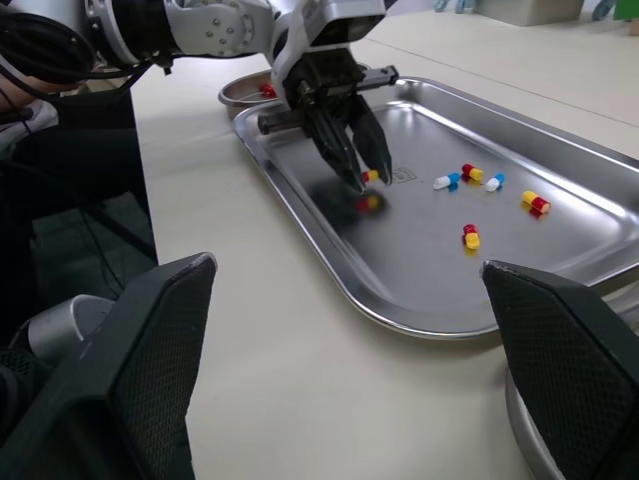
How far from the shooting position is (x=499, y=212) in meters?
0.25

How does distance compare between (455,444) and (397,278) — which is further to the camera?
(397,278)

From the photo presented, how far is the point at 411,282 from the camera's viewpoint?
20.9cm

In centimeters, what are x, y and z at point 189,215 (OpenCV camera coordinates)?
(-9.6, -1.9, 28.4)

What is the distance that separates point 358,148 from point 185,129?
8.57 inches

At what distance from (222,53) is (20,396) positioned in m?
0.29

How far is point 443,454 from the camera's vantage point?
13.7 centimetres

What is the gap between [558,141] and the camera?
272 mm

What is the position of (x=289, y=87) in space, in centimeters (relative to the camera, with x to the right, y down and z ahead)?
(-2.3, -11.3, 28.6)

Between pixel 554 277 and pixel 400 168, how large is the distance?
0.23 meters

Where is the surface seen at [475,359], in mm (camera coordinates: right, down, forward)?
(66, 50, 166)

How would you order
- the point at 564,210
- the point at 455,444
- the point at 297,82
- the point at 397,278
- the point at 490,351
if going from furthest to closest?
1. the point at 297,82
2. the point at 564,210
3. the point at 397,278
4. the point at 490,351
5. the point at 455,444

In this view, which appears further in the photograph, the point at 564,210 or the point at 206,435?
the point at 564,210

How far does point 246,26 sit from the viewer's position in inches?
12.33

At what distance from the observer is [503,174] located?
286mm

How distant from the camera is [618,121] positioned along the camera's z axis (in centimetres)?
34.2

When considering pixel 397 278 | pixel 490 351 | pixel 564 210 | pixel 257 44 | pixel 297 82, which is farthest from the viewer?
pixel 257 44

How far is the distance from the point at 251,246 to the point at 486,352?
148 mm

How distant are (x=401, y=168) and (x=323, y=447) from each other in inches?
8.62

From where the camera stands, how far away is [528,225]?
0.24 metres

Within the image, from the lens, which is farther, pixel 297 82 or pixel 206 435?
pixel 297 82

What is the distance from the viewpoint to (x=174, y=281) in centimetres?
7.6

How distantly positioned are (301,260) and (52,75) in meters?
0.25
